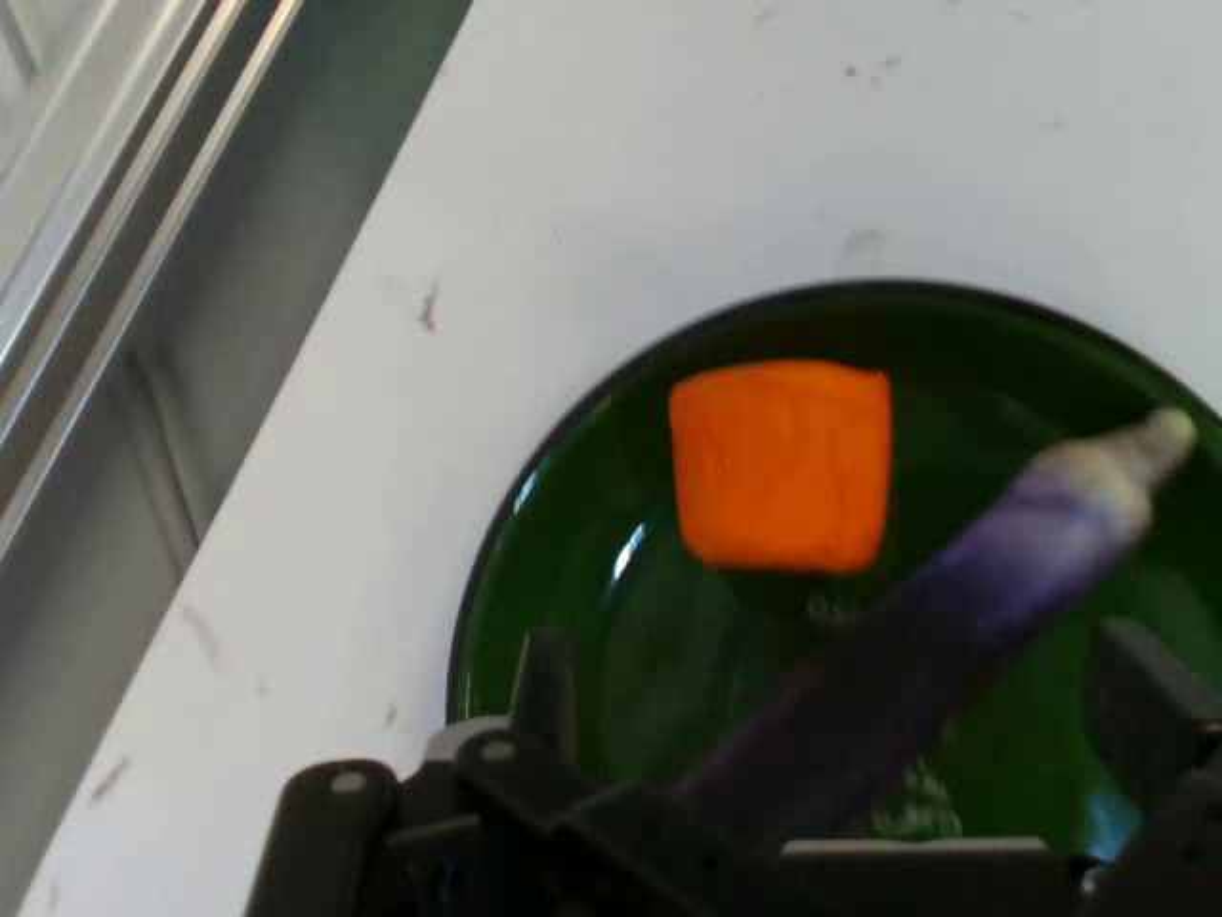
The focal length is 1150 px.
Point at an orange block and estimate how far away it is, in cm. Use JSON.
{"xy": [783, 467], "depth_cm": 28.5}
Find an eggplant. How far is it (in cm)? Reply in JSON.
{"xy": [953, 614], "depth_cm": 28.7}
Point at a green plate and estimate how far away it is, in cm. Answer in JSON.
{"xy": [552, 574], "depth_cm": 34.3}
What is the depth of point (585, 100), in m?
0.400
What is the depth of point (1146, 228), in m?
0.337
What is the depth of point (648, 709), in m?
0.337
